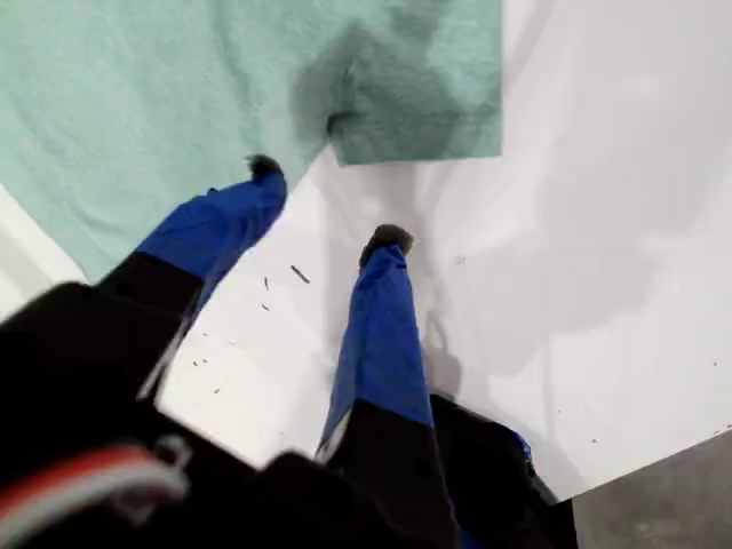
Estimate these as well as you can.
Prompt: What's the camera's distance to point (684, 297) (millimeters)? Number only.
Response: 288

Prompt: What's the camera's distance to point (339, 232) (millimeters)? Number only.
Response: 331

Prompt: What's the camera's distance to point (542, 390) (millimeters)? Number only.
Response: 337

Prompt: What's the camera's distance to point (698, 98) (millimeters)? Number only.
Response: 250

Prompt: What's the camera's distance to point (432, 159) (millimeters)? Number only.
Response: 298

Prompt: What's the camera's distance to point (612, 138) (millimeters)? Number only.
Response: 269

